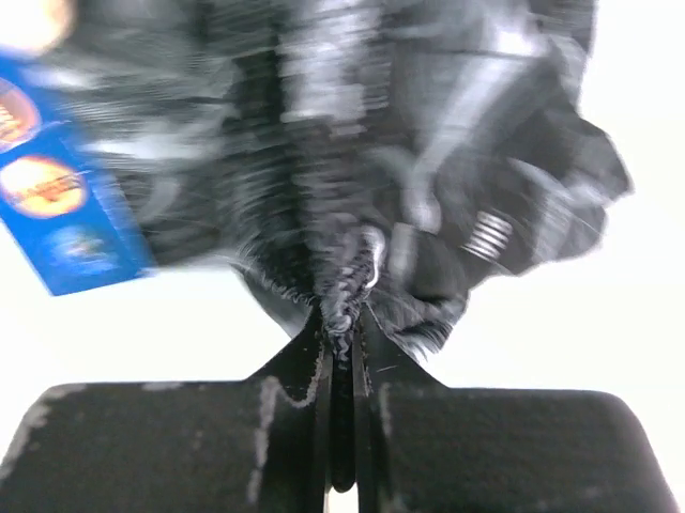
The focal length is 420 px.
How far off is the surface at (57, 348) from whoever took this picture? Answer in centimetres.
The camera is 14.0 cm from the surface at (57, 348).
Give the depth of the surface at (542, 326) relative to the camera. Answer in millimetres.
About 309 mm from the camera.
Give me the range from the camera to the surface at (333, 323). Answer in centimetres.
Roughly 11.4 cm.
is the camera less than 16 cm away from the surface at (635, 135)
Nope
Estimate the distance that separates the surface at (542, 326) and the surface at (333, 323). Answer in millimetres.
Just about 248 mm.
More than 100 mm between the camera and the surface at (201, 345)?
Yep
